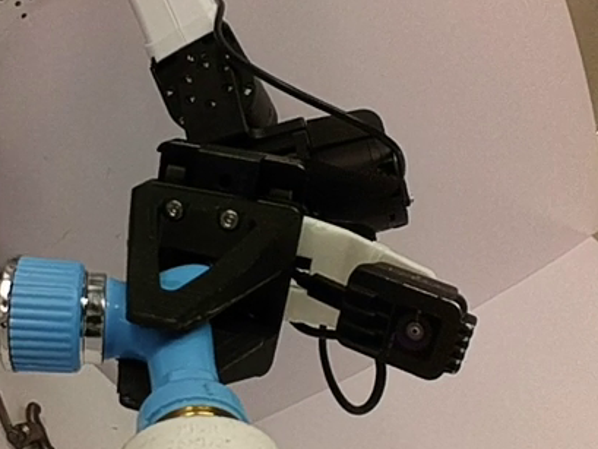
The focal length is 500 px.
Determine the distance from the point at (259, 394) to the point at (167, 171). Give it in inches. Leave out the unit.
30.9
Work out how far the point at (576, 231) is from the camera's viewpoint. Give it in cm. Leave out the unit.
90.2
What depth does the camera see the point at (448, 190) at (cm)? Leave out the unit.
79.1
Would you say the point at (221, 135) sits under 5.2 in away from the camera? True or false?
False.
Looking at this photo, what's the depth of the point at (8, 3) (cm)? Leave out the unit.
35.6
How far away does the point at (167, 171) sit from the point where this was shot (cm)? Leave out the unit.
20.5
